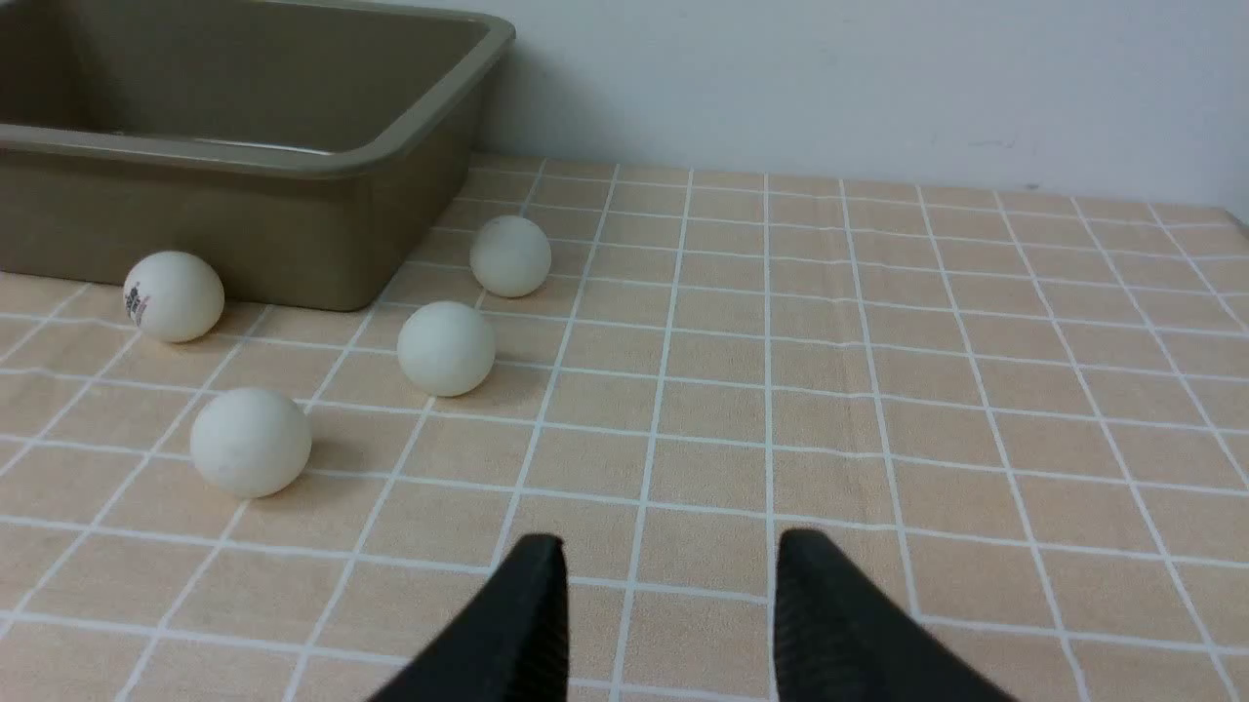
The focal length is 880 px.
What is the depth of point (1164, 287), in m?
0.490
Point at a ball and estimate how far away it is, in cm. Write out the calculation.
Pixel: (254, 430)
Edge pixels: (198, 415), (303, 467)
Size in pixels = √((303 − 198)² + (467 − 415)²) = 117 px
Physical size ≈ 4.0 cm
Distance from the camera = focal length × physical size / size in pixels = 880 × 4.0 / 117 = 30.1 cm
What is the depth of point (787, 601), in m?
0.108
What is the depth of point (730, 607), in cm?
30.2
